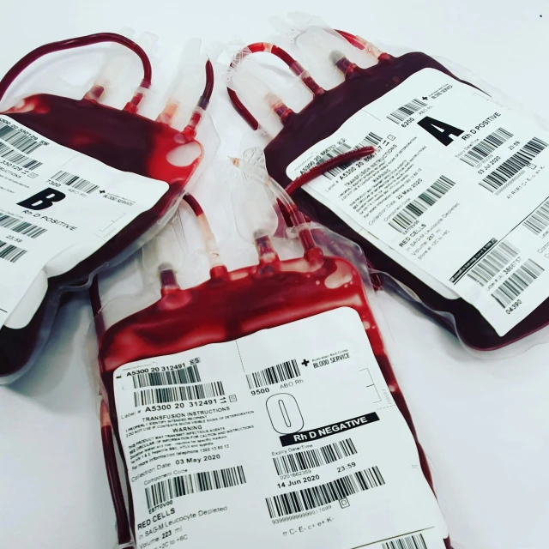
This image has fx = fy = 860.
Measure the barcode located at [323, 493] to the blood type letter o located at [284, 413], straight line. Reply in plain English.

The straight-line distance between the barcode located at [323, 493] and the blood type letter o located at [284, 413] is 0.035 metres.

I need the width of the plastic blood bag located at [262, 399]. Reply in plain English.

The real width of the plastic blood bag located at [262, 399] is roughly 0.121 metres.

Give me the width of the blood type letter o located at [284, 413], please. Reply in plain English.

Edge to edge, the blood type letter o located at [284, 413] spans 0.012 metres.

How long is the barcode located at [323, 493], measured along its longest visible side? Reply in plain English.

In real life, the barcode located at [323, 493] is about 0.044 metres long.

